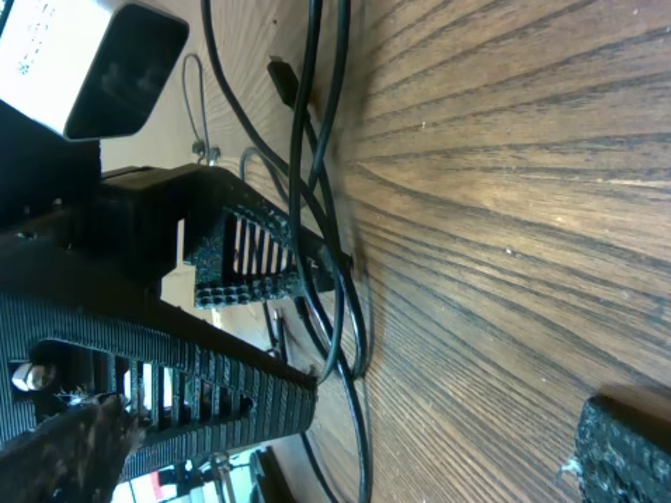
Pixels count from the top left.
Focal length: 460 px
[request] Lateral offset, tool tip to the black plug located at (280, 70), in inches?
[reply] It's 1.7 inches left.
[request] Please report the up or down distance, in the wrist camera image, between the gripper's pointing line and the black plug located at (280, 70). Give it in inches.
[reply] Looks like 2.3 inches up.
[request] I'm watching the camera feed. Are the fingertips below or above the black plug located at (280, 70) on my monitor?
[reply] In the picture, the fingertips are below the black plug located at (280, 70).
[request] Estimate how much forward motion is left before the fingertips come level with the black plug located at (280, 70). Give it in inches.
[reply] Roughly 6.8 inches ahead of the tips.
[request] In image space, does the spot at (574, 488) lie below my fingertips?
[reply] Yes.
